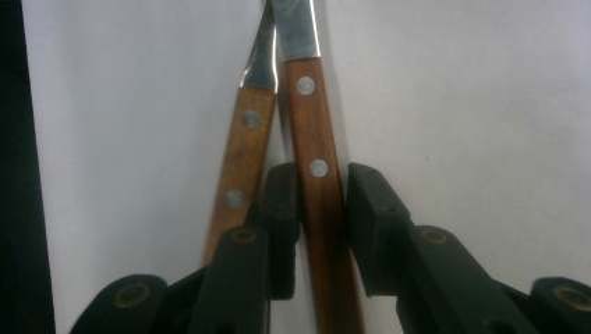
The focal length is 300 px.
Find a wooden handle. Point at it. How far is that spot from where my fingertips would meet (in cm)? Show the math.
Where the fingertips would meet: pixel (319, 184), depth: about 11.2 cm
Wooden handle: pixel (255, 102), depth: about 9.9 cm
Forward = object depth - fingertip depth = 9.9 - 11.2 = -1.3 cm
Right of the fingertips: about -2.2 cm
Down from the fingertips: about -2.8 cm
Distance = sqrt(forward^2 + right^2 + down^2) = sqrt((-1.3)^2 + (-2.2)^2 + (-2.8)^2) = 3.8 cm
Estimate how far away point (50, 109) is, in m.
0.112
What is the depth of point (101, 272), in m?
0.109
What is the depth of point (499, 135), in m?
0.112
